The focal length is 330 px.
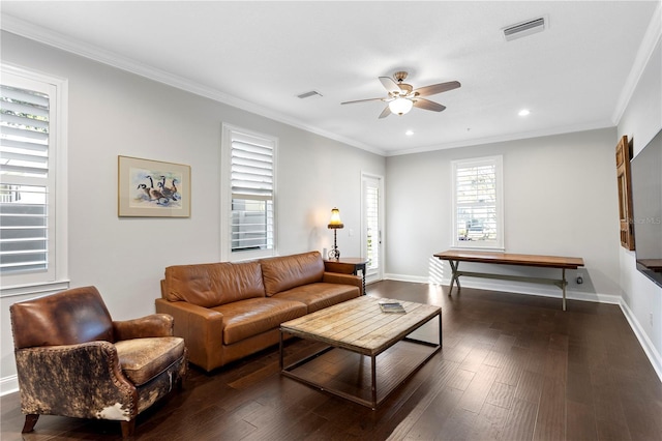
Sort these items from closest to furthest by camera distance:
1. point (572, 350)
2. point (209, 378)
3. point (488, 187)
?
point (209, 378) < point (572, 350) < point (488, 187)

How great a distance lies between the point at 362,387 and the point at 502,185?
15.7ft

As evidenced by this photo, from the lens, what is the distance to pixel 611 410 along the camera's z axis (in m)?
2.23

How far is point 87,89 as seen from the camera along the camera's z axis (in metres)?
2.90

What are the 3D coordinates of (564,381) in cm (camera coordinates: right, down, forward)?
(187, 129, 262)

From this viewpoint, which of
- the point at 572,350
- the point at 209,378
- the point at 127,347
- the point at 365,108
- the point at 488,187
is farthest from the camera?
the point at 488,187

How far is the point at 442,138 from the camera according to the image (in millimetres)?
5988

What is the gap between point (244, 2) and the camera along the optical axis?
2.29m

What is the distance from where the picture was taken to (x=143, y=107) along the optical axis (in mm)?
3275

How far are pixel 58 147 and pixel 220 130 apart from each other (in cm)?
163

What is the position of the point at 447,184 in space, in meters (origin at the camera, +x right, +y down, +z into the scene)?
(2.30, -0.71, 6.45)

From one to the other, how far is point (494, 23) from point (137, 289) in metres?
3.90

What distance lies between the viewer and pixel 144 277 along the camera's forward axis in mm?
3242

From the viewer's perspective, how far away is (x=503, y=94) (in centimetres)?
393

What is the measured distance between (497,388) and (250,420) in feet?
6.04

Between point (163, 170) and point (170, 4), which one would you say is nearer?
point (170, 4)

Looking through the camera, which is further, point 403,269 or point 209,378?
point 403,269

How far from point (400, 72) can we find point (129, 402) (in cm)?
345

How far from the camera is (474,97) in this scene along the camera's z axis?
402cm

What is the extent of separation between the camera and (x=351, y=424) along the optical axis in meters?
2.09

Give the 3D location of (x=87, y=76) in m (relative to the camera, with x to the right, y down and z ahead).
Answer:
(-2.17, -1.28, 2.90)

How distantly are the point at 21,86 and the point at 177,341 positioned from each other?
2.33 metres
